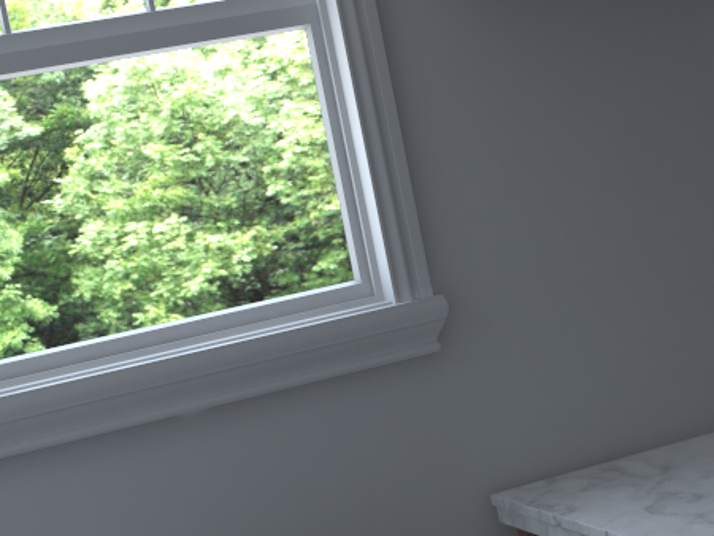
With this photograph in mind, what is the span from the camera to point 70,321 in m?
14.2

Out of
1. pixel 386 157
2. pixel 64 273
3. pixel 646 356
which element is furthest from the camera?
pixel 64 273

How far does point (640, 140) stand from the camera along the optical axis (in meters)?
2.64

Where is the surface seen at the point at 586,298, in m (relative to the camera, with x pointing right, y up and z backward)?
(0.41, -0.06, -2.60)

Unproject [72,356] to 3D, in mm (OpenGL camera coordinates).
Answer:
(-469, -145, -2288)

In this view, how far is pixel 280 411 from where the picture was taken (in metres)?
2.38

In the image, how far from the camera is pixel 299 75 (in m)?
14.9

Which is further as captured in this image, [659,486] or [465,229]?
[465,229]

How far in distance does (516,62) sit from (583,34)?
0.48 ft

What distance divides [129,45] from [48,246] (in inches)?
484

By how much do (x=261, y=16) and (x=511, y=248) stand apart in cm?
61

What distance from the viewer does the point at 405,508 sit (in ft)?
8.08

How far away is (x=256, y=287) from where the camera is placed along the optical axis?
14.6 meters

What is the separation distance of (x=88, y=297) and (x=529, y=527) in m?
12.3

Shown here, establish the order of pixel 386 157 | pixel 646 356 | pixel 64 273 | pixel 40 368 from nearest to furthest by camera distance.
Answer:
1. pixel 40 368
2. pixel 386 157
3. pixel 646 356
4. pixel 64 273

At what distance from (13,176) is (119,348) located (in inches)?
492

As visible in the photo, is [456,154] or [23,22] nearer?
[456,154]

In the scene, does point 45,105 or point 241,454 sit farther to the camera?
point 45,105

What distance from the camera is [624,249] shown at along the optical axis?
263 cm

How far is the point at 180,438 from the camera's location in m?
2.31

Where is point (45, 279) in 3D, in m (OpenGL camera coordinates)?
(-3.20, -0.12, -14.26)

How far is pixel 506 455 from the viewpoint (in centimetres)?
254

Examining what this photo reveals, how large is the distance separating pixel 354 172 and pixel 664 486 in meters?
0.73
